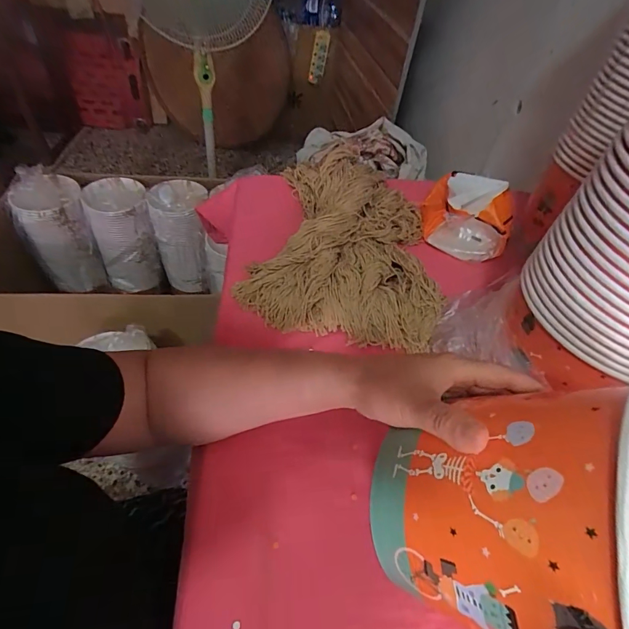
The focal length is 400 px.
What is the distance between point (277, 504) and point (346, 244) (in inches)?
12.22

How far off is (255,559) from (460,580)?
0.175 m

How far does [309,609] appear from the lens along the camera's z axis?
296mm

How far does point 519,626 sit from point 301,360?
0.633ft

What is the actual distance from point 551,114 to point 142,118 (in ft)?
6.936

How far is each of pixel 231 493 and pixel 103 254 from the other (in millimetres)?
1066

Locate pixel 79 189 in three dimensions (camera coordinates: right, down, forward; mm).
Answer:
(-630, -335, 1062)

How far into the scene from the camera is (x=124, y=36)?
1.839 meters

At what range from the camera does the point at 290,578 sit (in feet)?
1.007

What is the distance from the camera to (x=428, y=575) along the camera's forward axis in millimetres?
216

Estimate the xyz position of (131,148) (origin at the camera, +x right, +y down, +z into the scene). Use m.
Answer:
(-0.988, -0.895, 2.134)

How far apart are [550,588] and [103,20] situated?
2436 mm

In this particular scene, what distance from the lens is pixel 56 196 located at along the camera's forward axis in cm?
104.1

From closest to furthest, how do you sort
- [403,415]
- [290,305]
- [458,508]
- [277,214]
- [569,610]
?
[569,610] → [458,508] → [403,415] → [290,305] → [277,214]

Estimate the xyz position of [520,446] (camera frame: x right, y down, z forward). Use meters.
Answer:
(0.103, 0.066, 0.198)

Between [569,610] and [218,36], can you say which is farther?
[218,36]

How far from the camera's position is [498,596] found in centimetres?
18.2

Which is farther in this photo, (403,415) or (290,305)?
(290,305)

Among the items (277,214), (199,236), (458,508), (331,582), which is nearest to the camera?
(458,508)

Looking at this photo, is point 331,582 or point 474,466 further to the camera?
point 331,582

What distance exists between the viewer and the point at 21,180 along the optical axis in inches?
39.67

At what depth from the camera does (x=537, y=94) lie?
90.5 cm

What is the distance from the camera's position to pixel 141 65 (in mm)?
1957
